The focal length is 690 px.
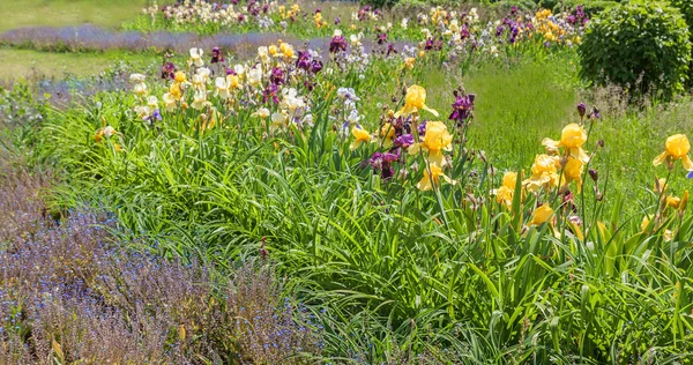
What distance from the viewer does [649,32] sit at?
292 inches

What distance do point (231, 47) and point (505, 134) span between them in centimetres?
688

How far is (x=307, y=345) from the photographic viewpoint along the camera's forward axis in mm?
2570

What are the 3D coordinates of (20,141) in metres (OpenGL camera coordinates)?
(-2.53, 0.32, -5.36)

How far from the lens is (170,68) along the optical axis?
543 centimetres

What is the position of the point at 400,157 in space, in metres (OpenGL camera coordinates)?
(0.28, 0.13, -3.62)

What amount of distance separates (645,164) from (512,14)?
8230 millimetres

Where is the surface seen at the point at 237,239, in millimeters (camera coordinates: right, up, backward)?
(-540, -283, -3420)

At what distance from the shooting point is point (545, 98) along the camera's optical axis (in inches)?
308

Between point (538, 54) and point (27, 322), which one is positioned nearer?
point (27, 322)

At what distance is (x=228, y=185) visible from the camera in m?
3.90

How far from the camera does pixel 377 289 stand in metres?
2.82

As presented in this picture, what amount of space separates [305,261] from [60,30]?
520 inches

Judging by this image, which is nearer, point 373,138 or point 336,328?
point 336,328

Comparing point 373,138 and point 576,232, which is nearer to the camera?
point 576,232

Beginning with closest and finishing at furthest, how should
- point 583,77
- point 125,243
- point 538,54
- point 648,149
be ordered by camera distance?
point 125,243, point 648,149, point 583,77, point 538,54

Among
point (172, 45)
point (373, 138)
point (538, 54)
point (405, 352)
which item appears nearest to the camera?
point (405, 352)

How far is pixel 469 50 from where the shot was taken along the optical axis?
10070 mm

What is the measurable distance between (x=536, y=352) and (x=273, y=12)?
14770mm

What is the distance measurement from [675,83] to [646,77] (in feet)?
1.00

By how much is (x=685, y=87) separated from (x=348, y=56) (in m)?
4.28

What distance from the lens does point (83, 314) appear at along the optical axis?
2.84m

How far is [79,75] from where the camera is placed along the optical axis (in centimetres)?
1026
